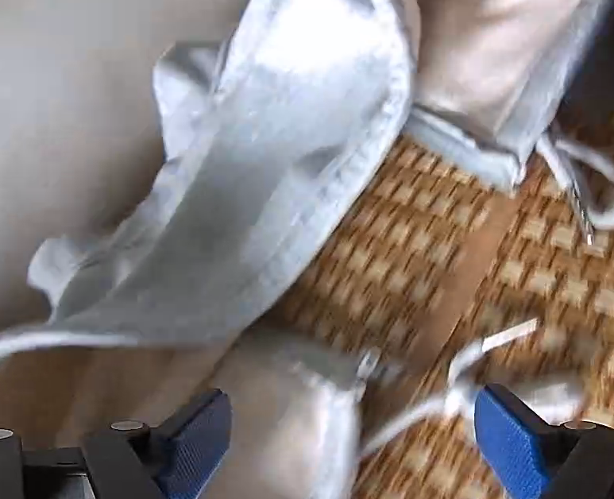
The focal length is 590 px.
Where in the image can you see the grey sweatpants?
(280, 163)

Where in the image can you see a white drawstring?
[450, 394]

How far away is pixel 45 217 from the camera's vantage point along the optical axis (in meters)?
0.628

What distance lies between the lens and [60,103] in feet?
1.995

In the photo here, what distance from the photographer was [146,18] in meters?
0.621

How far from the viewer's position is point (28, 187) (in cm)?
61.4

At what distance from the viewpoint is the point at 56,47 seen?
0.593 m
